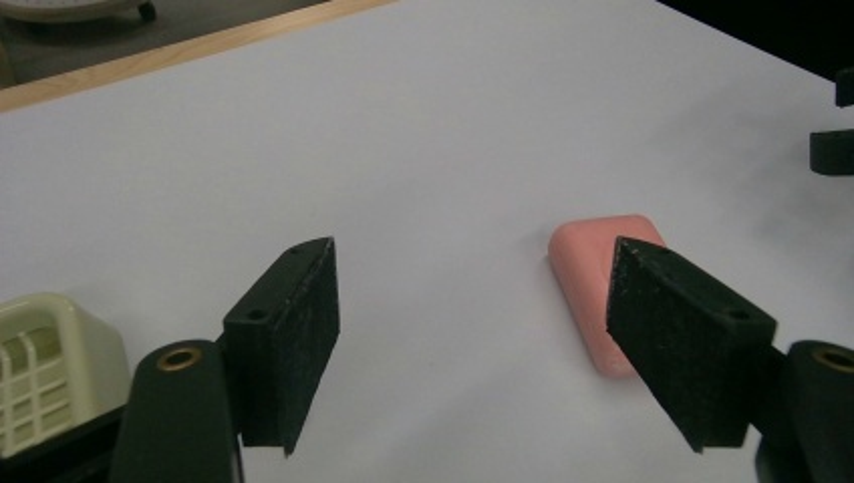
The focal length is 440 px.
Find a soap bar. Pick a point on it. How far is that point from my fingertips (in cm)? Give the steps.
Where the fingertips would meet: at (464, 270), depth ~ 11.4 cm
Soap bar: at (593, 276), depth ~ 20.2 cm
Forward = object depth - fingertip depth = 20.2 - 11.4 = 8.8 cm
Right of the fingertips ~ 6.7 cm
Down from the fingertips ~ 0.9 cm
Distance = sqrt(forward**2 + right**2 + down**2) = sqrt(8.8**2 + 6.7**2 + 0.9**2) = 11.1 cm
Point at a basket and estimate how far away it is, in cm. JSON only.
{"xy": [39, 363], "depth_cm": 17.8}
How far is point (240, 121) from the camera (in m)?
0.30
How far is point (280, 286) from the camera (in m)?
0.08
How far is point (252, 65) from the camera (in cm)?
33.9
